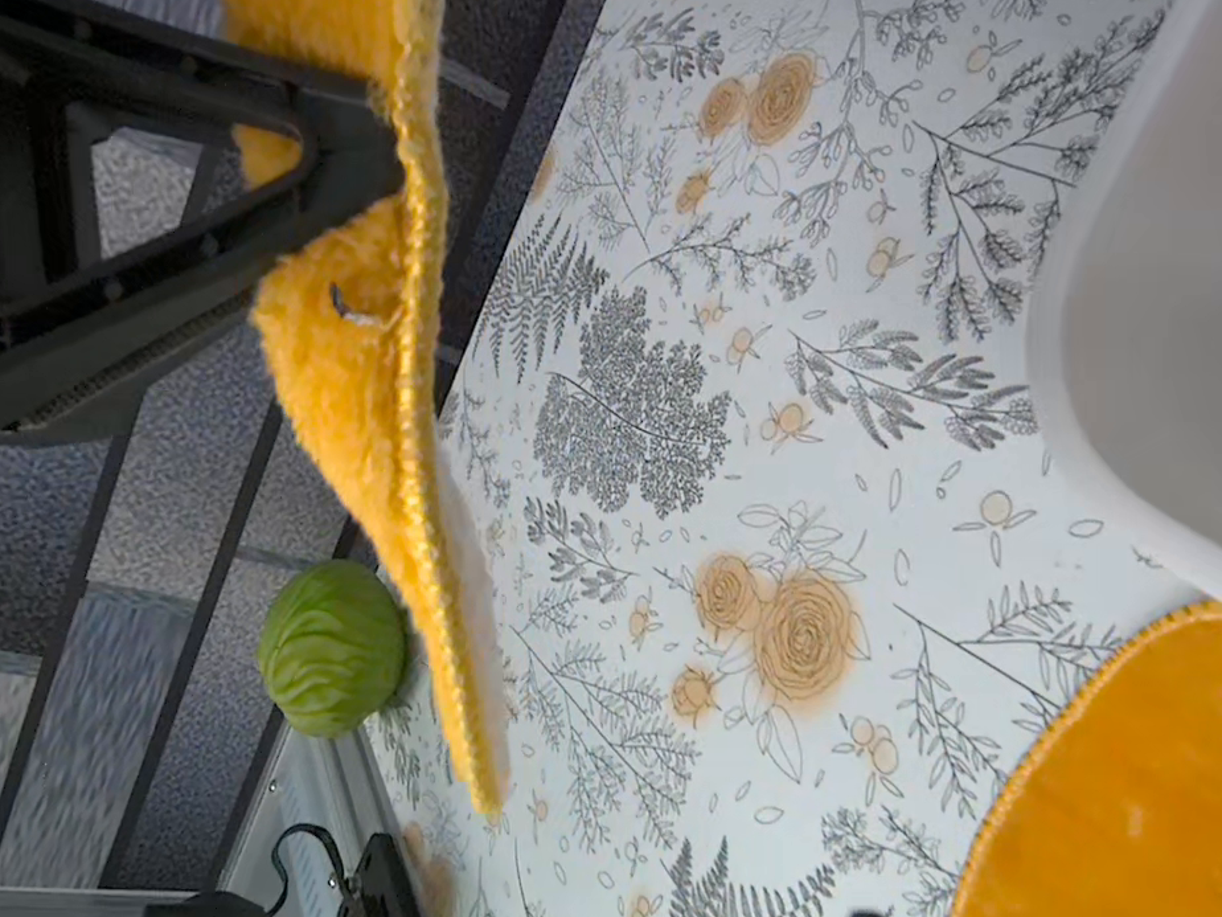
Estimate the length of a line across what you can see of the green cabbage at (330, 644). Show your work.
Real size ≈ 9.0 cm
Edge pixels: (287, 584), (379, 711)
Size in pixels = √((379 − 287)² + (711 − 584)²) = 157 px
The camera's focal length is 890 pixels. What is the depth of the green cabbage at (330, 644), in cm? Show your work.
Depth = focal length × real size / size in pixels = 890 × 9.0 / 157 = 51.0 cm
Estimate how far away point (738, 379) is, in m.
0.362
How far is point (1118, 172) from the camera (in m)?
0.179
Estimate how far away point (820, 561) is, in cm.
30.4
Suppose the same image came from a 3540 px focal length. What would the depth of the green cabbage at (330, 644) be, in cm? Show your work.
Depth = focal length × real size / size in pixels = 3540 × 9.0 / 157 = 202.9 cm
